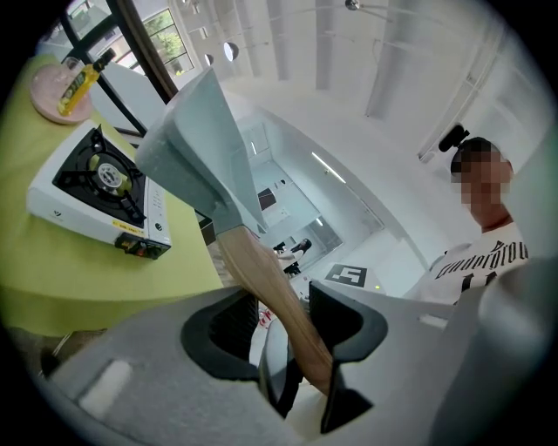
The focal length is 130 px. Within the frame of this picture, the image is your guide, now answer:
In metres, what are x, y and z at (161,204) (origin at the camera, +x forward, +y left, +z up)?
(0.311, 0.361, 0.043)

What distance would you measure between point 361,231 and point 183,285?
360.8 centimetres

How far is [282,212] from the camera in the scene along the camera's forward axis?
3.530m

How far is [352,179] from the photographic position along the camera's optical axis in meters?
1.451

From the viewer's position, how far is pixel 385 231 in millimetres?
2474

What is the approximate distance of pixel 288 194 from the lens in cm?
371.8

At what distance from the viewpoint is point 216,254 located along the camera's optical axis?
7.298ft

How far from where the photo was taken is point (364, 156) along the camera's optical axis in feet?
4.821

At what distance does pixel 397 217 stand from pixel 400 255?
0.404m

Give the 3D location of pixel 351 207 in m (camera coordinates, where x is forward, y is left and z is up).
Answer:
(3.233, -1.845, 0.286)

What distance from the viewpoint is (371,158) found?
4.736ft

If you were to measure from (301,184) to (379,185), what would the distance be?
2615 millimetres

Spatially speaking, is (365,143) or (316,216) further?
(316,216)

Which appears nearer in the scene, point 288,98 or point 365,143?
point 365,143

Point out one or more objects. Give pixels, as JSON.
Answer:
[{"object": "stove", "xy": [100, 187]}, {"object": "wooden handle", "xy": [262, 271]}, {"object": "frying pan", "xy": [196, 149]}]

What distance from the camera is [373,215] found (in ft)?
9.484

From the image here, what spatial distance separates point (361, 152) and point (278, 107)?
1872mm

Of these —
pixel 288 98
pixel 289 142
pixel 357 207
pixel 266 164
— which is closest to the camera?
pixel 288 98
